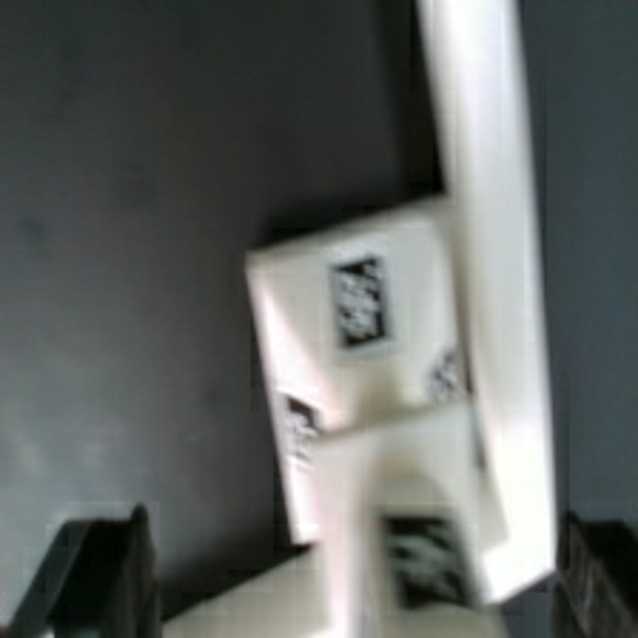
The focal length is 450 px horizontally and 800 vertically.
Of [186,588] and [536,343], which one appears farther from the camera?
[186,588]

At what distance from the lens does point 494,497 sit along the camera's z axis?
0.216 m

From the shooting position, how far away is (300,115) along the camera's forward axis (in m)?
0.180

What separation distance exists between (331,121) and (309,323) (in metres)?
0.047

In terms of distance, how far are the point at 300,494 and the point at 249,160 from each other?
0.085 m

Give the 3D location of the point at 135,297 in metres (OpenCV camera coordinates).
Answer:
(-0.081, -0.004, 0.195)

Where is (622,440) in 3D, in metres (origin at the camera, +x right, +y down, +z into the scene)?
(0.154, 0.037, 0.233)

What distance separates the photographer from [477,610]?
0.434ft

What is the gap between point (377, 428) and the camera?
0.535 feet

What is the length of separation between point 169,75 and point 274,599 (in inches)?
5.87

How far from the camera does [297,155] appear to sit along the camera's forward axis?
184 mm

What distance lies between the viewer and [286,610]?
0.225 meters

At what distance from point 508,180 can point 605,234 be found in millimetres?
75

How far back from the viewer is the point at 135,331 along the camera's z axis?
199 millimetres

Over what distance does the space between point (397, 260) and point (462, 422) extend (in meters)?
0.047

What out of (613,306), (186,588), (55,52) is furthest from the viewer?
(186,588)

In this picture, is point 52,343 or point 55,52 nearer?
point 55,52

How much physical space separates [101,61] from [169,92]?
2.5 centimetres

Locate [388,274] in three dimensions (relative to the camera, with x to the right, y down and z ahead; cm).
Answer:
(2.7, -0.9, 18.3)

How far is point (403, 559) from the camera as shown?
0.478 feet

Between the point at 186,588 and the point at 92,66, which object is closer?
the point at 92,66

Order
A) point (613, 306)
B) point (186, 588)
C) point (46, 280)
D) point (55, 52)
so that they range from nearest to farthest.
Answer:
1. point (55, 52)
2. point (46, 280)
3. point (613, 306)
4. point (186, 588)

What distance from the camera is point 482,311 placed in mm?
190
